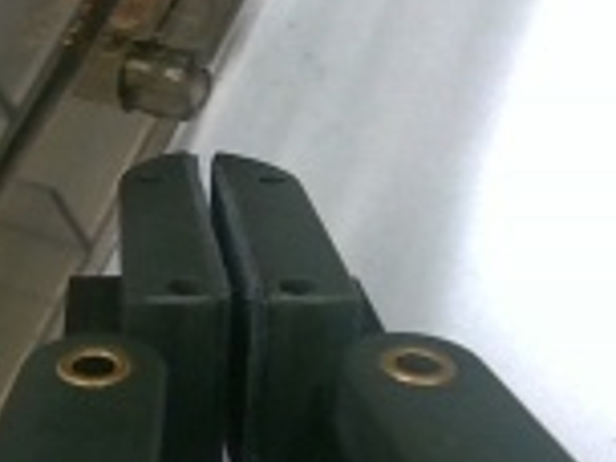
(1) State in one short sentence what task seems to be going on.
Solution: The gripper may be approaching the translucent, knob-like piece, but the exact task isn't clear.
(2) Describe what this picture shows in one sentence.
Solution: A dark two-fingered gripper with brass-coloured rings at its joints points toward a blurry scene with a pale, brightly lit surface on the right and a translucent, knob-like cylinder near brownish panels at the upper left.
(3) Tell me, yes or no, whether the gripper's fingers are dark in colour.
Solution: Yes, they are dark.
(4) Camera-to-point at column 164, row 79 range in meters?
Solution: 0.126
